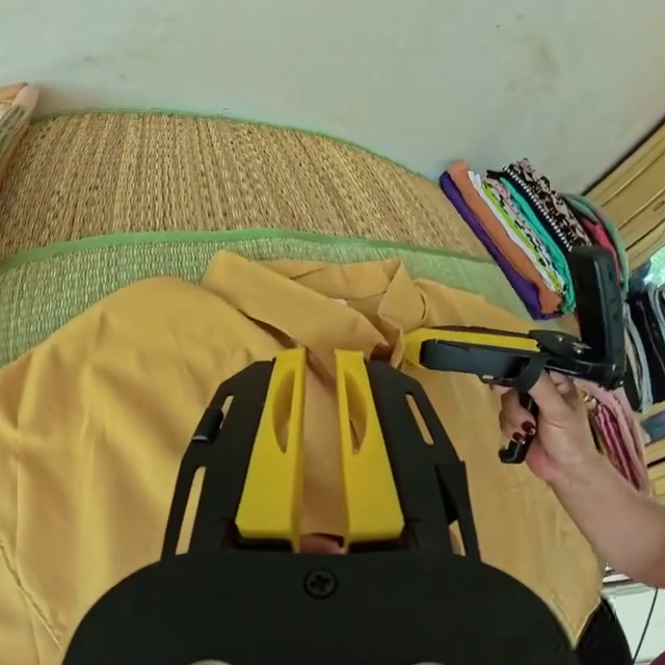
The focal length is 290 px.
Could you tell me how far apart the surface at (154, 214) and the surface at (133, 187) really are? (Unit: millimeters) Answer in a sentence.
I'd say 52 mm.
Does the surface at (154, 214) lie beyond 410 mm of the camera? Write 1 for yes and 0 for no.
0
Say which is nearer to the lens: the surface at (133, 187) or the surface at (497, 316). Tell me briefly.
The surface at (133, 187), by the look of it.
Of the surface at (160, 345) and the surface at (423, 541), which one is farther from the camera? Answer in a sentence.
I'd go with the surface at (160, 345).
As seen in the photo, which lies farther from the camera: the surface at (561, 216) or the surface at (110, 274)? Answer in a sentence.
The more distant is the surface at (561, 216).
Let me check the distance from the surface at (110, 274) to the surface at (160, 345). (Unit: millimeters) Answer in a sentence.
They're about 92 mm apart.
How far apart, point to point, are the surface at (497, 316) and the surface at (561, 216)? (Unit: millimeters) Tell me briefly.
Best guess: 393 mm.
